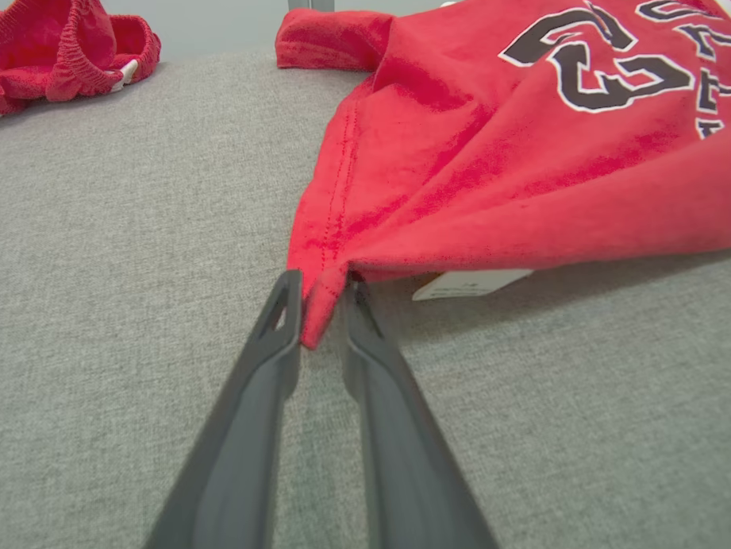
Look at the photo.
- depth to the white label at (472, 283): 5.6 in
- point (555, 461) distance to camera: 4.7 in
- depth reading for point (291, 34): 10.0 in
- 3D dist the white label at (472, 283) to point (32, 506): 6.1 in
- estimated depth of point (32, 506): 3.9 in
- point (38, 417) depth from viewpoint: 4.5 in
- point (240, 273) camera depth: 5.9 in
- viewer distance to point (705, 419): 5.1 in
